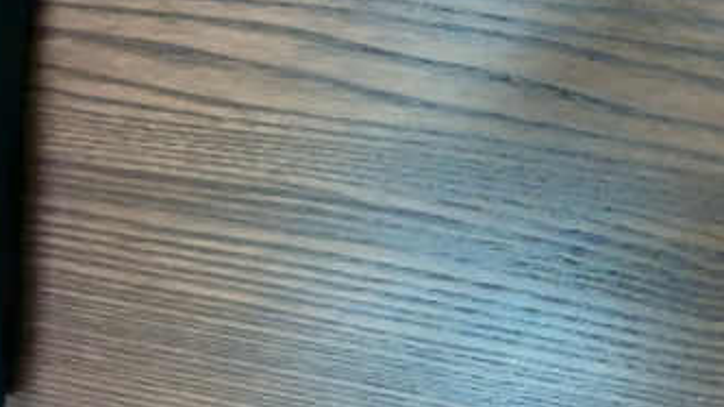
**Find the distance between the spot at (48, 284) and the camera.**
About 22.3 centimetres

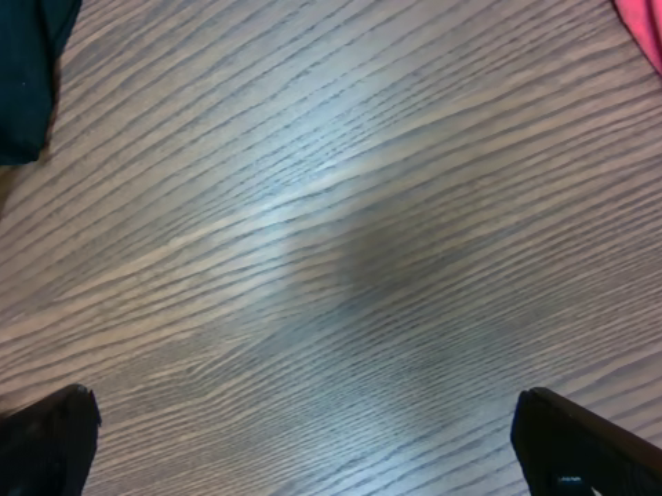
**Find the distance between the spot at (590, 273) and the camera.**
About 24.8 centimetres

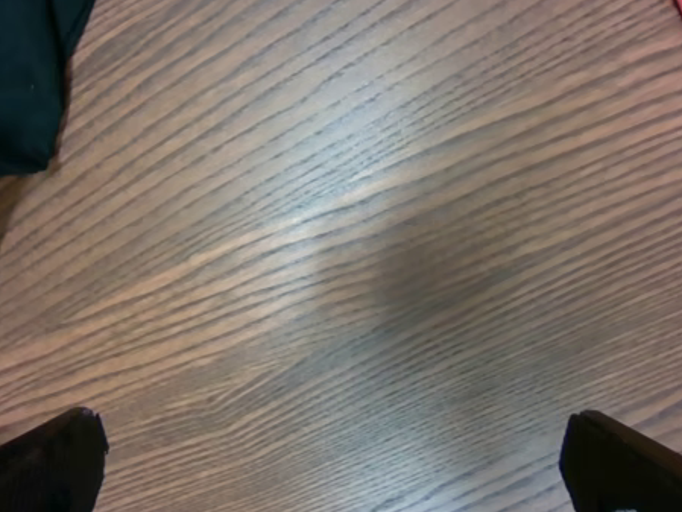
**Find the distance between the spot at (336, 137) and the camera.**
About 24.6 centimetres

